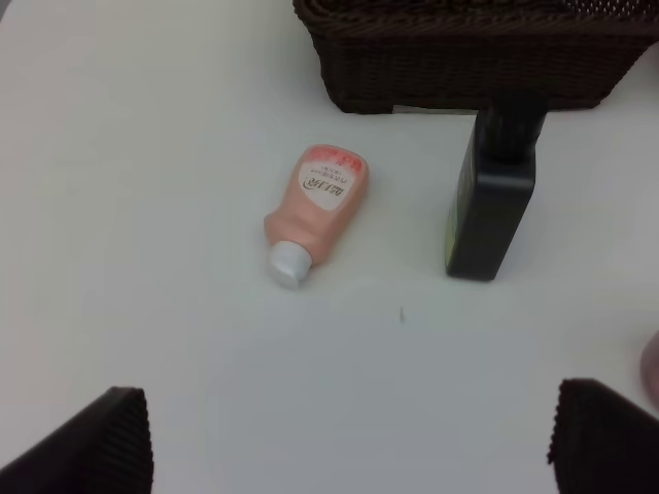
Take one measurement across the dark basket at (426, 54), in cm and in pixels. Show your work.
True size ≈ 24.4 cm
Opposite edges: (319, 56), (638, 56)
Size in pixels = 638 - 319 = 319 px
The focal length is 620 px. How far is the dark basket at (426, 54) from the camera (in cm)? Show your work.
Distance from the camera = focal length × true size / size in pixels = 620 × 24.4 / 319 = 47.4 cm
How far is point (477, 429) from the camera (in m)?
0.375
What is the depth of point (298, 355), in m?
0.398
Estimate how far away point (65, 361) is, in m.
0.390
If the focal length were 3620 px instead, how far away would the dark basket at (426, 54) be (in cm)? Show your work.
Distance from the camera = focal length × true size / size in pixels = 3620 × 24.4 / 319 = 276.9 cm
